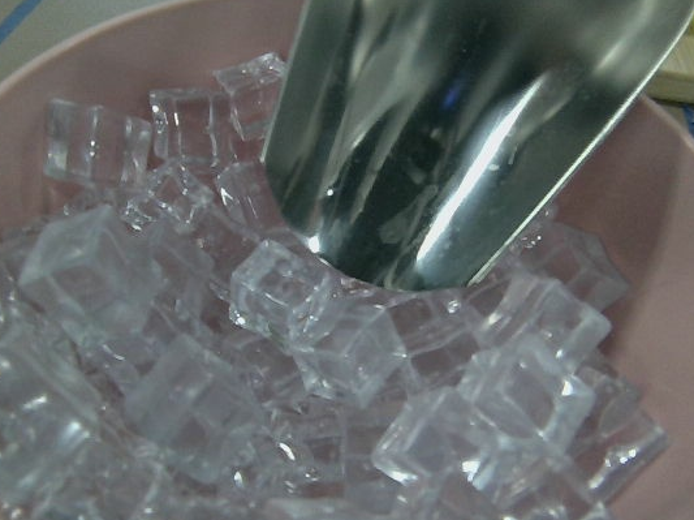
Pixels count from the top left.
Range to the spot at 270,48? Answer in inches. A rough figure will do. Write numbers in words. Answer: Nine inches
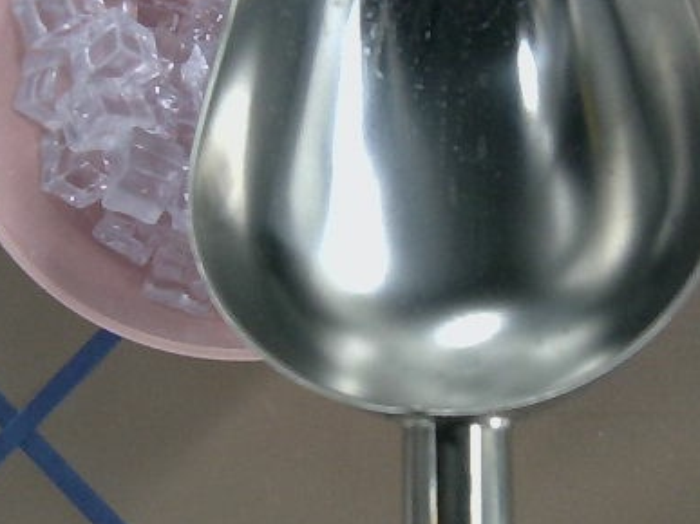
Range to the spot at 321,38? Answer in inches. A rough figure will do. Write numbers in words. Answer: Six inches
